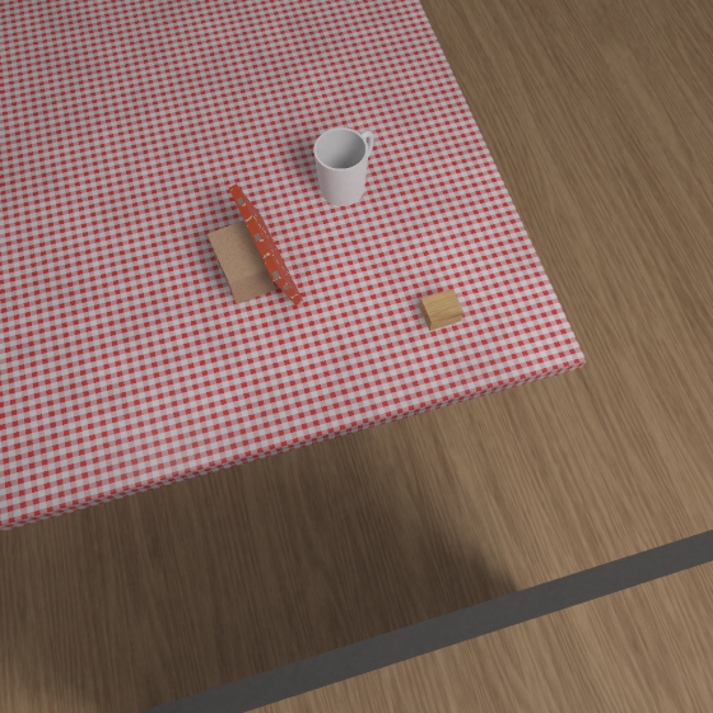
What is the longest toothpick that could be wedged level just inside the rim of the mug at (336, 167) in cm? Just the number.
6.8
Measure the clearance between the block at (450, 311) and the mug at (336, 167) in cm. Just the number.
19.3
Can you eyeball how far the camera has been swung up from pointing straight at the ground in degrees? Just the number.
23
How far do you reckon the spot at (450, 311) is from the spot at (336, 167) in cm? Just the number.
29.3
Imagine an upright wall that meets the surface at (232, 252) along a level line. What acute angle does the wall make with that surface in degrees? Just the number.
90
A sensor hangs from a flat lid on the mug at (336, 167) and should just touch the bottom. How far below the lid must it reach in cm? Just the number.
8.0
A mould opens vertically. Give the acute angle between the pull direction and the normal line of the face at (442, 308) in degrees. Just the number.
0
